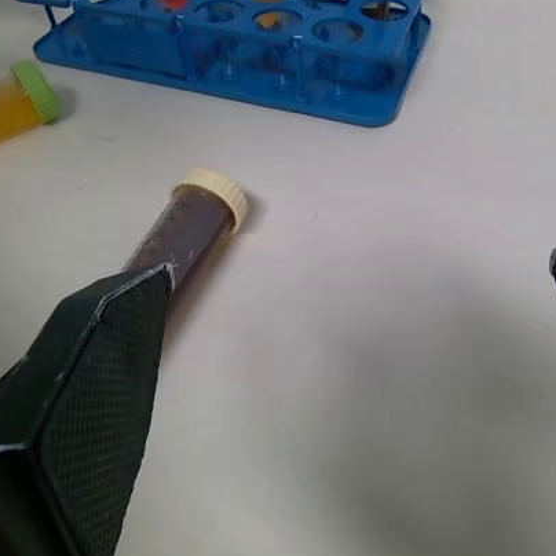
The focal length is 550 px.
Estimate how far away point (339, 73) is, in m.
0.319
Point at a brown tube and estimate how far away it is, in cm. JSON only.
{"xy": [182, 230], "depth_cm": 22.7}
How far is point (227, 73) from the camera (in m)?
0.321
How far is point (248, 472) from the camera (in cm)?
17.6
